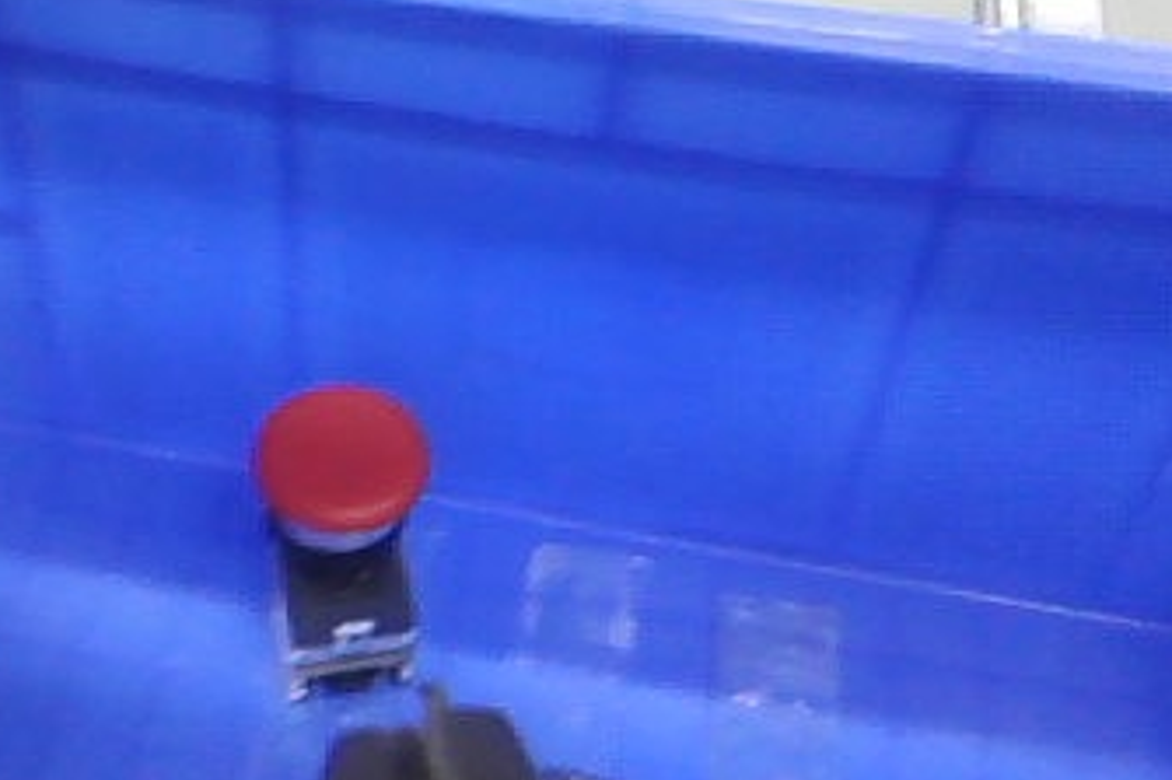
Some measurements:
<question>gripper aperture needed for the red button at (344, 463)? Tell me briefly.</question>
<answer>I'd put it at 3.5 cm.</answer>
